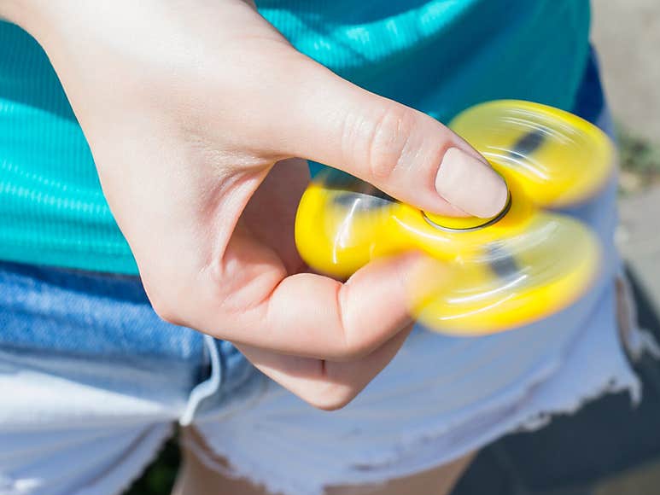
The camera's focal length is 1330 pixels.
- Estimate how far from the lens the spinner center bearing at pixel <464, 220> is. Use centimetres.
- 31.8 cm.
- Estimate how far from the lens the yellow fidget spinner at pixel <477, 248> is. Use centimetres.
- 31.9 cm.
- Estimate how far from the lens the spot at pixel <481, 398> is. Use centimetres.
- 45.1 cm.
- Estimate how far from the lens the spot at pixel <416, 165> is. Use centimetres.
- 30.2 cm.
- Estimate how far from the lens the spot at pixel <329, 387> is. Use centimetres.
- 36.4 cm.
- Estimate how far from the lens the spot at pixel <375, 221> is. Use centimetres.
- 33.3 cm.
